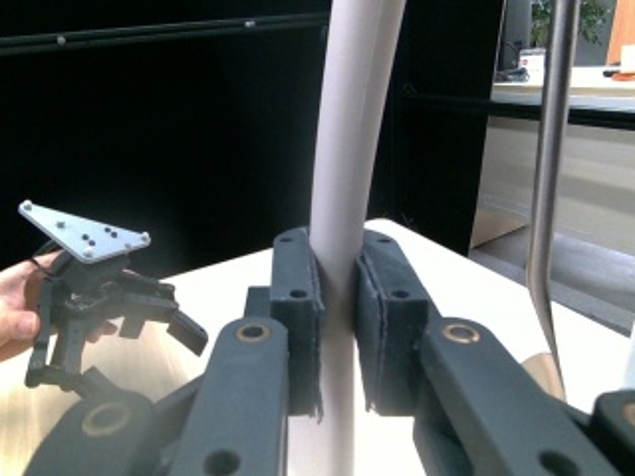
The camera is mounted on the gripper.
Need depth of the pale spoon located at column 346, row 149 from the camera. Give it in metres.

0.083 metres.

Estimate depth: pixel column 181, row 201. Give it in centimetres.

135.8 centimetres.

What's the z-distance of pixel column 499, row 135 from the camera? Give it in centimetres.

160.7 centimetres.

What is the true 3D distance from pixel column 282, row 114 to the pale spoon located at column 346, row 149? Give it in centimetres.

142.7 centimetres.

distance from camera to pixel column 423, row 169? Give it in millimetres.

1508 millimetres.

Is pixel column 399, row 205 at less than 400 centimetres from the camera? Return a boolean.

True

